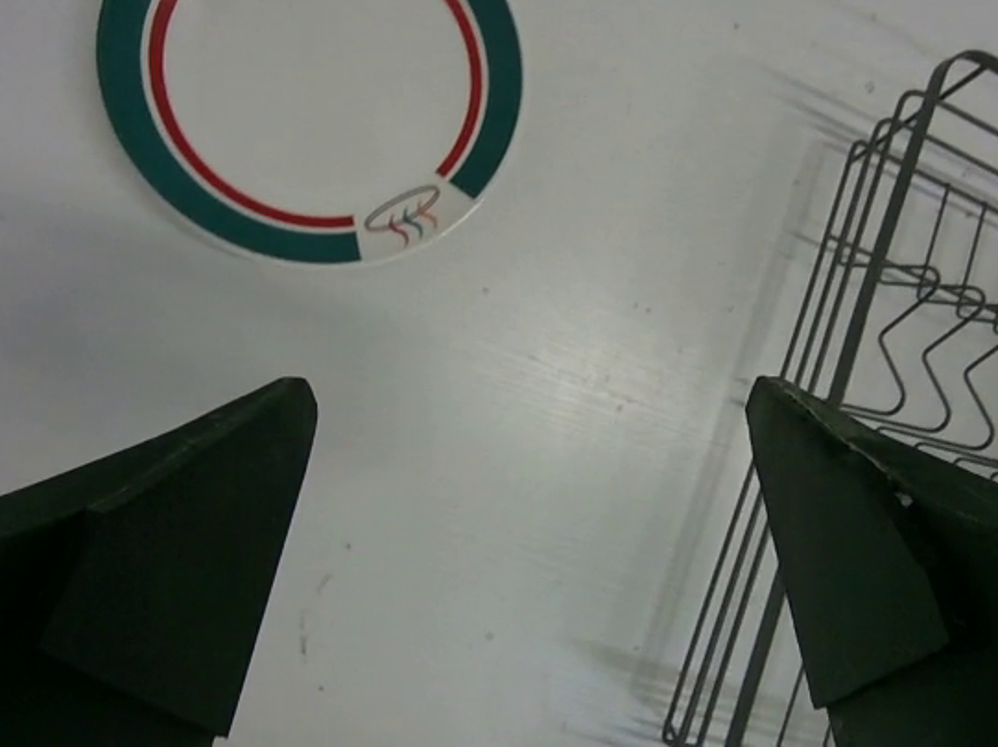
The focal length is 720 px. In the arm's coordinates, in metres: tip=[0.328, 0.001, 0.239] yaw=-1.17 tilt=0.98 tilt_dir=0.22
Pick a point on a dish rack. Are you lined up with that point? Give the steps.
Dish rack: pixel (962, 296)
Spot straight below the gripper: (433, 376)
Gap right in the image ≈ 0.334 m
Gap up in the image ≈ 0.047 m
Image right, in the arm's axes = (cos(yaw), sin(yaw)) = (cos(-1.17), sin(-1.17)) = (0.390, -0.921)
Image up, in the arm's axes = (-sin(yaw), cos(yaw)) = (0.921, 0.390)
Move = gap right × image right + gap up × image up = 0.334 × (0.390, -0.921) + 0.047 × (0.921, 0.390) = (0.174, -0.289) m
New position = tip + move = (0.328, 0.001) + (0.174, -0.289) = (0.502, -0.288) m
Distance to move = √(0.174² + (-0.289)²) = 0.337 m
Lined up (within 0.02 m)? 0.337 ≥ 0.02, so no
